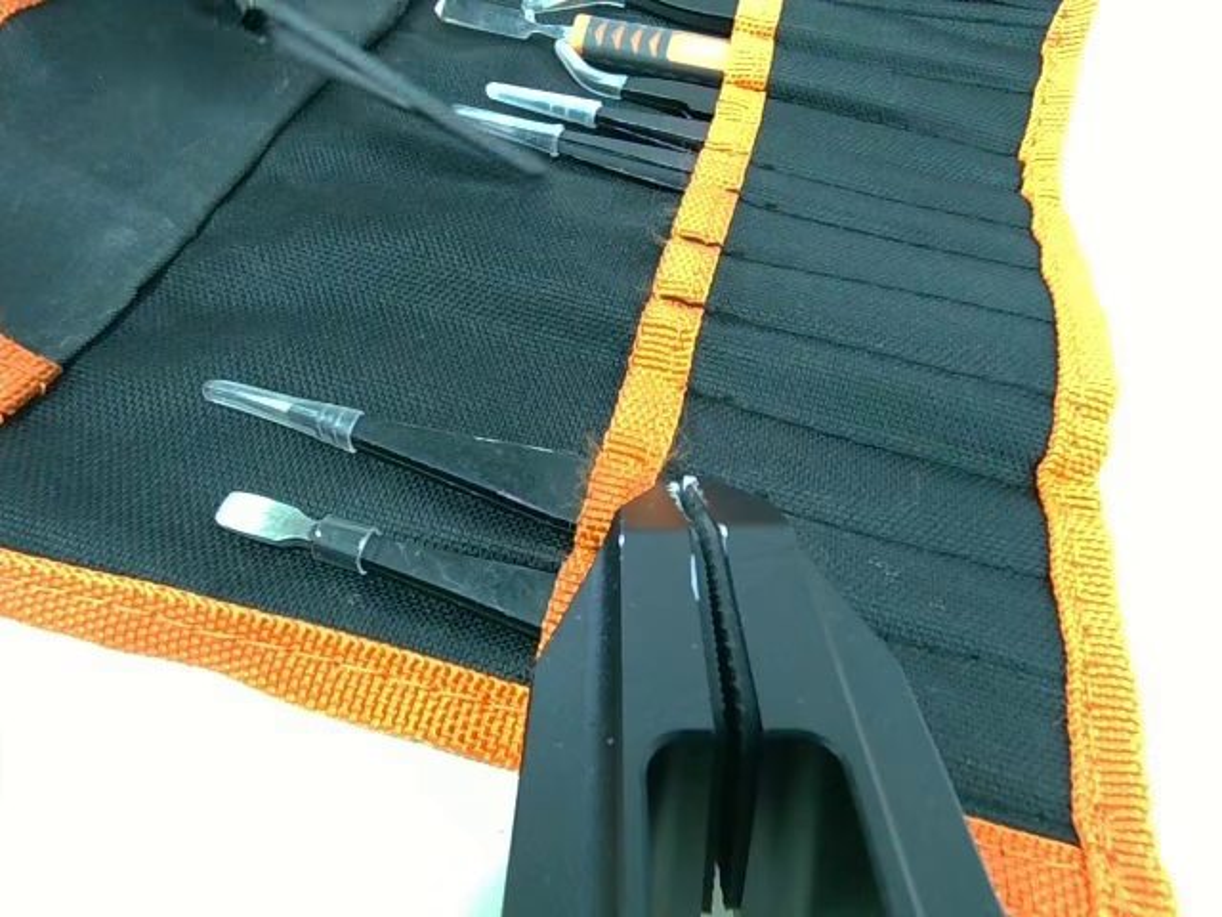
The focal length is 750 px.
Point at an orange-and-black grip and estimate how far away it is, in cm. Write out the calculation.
Position in the image: (608, 42)
Opposite edges: (570, 37), (724, 63)
Span in pixels = sqrt((724 - 570)^2 + (63 - 37)^2) = 156 px
Real span: about 3.3 cm
Depth = focal length * real span / span in pixels = 750 * 3.3 / 156 = 15.9 cm
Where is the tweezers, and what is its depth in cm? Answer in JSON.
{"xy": [531, 482], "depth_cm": 10.7}
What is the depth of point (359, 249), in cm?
13.1
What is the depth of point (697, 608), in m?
0.06
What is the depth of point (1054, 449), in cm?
11.1
